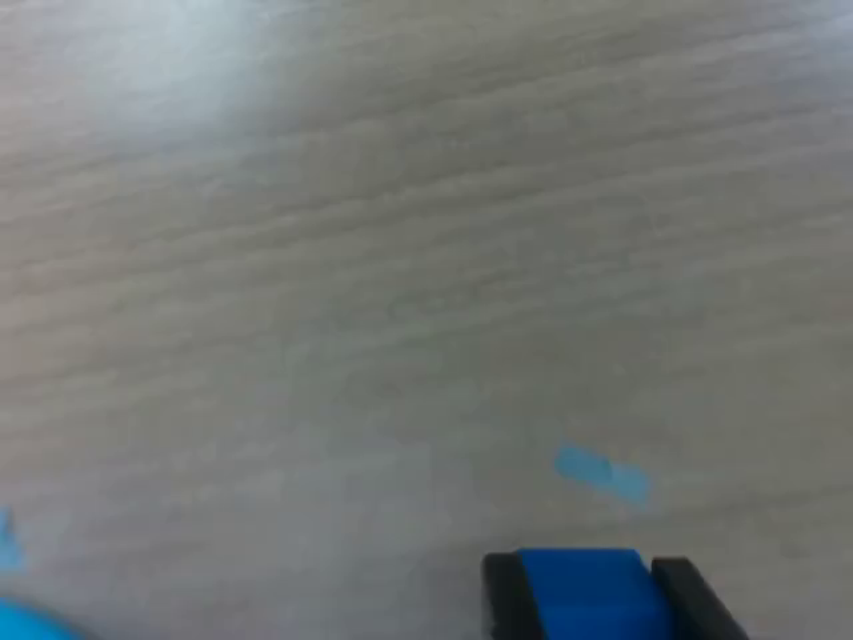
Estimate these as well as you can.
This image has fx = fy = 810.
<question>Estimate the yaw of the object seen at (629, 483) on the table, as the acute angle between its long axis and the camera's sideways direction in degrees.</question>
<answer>Approx. 21 degrees</answer>
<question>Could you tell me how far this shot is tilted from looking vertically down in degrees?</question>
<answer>Approx. 12 degrees</answer>
